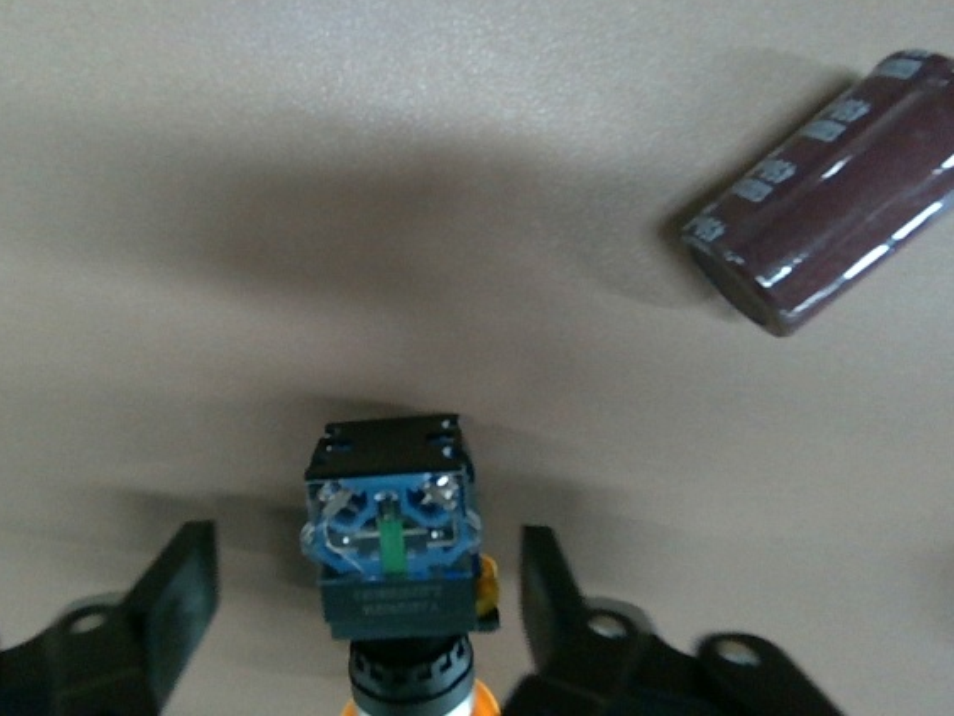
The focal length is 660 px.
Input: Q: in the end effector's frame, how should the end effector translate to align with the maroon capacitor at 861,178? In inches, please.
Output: right 3.6; up 3.5
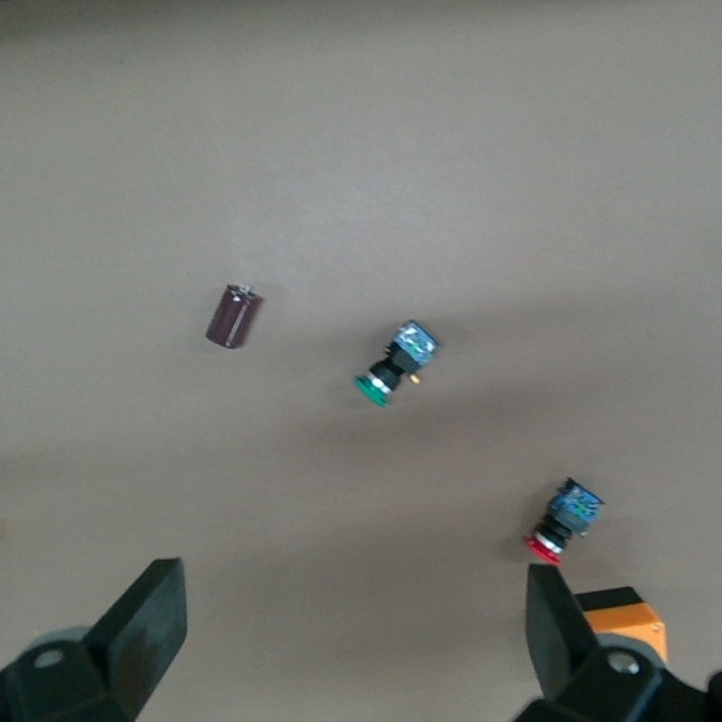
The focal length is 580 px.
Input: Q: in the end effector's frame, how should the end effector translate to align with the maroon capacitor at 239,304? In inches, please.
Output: left 4.9; up 2.8
